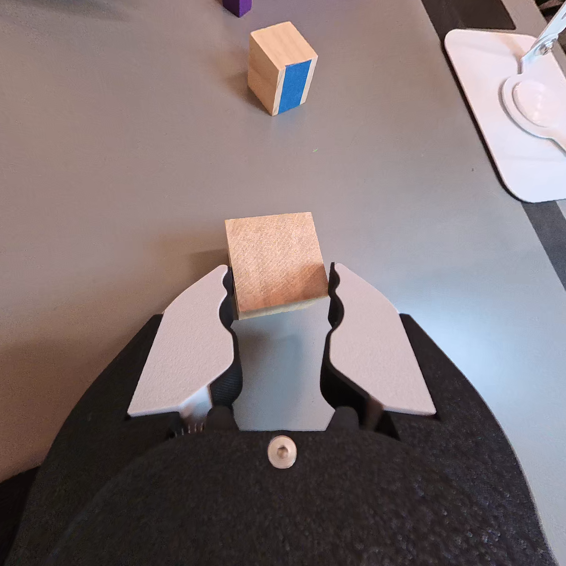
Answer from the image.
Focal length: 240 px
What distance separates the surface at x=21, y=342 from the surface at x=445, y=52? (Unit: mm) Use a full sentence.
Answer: The surface at x=21, y=342 and the surface at x=445, y=52 are 476 millimetres apart.
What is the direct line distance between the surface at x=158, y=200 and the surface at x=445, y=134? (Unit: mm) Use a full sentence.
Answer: Taking depth into account, the surface at x=158, y=200 and the surface at x=445, y=134 are 284 millimetres apart.
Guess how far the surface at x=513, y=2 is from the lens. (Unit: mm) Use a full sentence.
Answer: Relative to the camera, the surface at x=513, y=2 sits at a depth of 332 millimetres.
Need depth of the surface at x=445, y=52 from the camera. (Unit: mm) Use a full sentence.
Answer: Along the camera's viewing axis, the surface at x=445, y=52 is 280 millimetres out.
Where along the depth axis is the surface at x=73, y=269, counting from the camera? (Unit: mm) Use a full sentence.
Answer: The surface at x=73, y=269 is at a depth of 158 millimetres.
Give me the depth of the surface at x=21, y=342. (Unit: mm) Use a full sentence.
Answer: Relative to the camera, the surface at x=21, y=342 sits at a depth of 143 millimetres.
